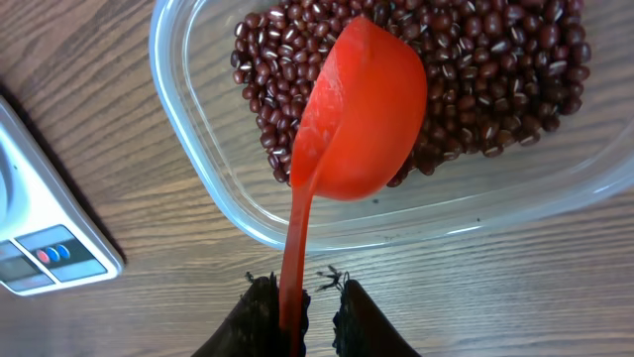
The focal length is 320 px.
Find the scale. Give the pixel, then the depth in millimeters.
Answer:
(50,248), 268 millimeters

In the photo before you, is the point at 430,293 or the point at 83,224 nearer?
the point at 430,293

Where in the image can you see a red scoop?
(362,109)

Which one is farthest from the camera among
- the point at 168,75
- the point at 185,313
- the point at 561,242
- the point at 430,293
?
the point at 185,313

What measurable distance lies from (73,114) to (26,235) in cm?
12.0

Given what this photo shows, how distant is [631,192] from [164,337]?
1.237 ft

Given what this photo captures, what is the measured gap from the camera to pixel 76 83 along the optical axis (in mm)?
217

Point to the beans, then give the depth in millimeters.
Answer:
(495,69), 126 millimeters

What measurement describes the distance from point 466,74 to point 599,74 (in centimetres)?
7.0

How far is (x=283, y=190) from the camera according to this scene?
21.2 cm

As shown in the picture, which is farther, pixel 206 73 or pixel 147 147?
pixel 147 147

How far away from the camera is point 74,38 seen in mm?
203

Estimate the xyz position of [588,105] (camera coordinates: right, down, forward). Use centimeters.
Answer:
(13.0, -3.4, 15.1)

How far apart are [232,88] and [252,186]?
0.07 meters

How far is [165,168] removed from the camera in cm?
22.8

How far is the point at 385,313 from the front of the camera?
0.771 ft

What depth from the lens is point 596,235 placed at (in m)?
0.17

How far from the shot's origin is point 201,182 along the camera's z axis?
0.742 feet

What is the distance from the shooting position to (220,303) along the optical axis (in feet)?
0.90

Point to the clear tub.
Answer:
(198, 169)

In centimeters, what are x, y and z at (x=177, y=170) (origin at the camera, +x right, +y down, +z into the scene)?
(-9.6, -0.5, 22.6)
